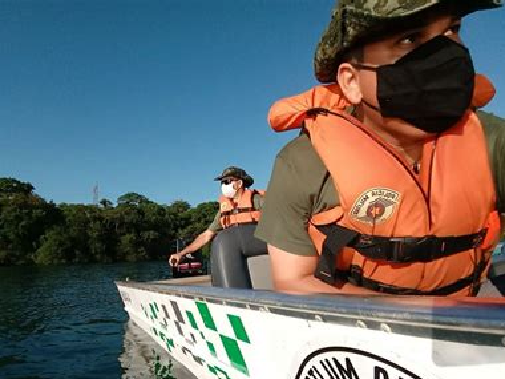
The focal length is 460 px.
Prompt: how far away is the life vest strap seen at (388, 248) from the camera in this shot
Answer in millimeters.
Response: 850

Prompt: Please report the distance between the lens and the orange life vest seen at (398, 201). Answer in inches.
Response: 32.9

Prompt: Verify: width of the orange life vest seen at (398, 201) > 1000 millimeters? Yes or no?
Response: no

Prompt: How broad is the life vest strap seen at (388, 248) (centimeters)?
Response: 4.4

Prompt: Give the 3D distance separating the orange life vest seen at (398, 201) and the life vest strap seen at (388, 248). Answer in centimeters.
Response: 8.6

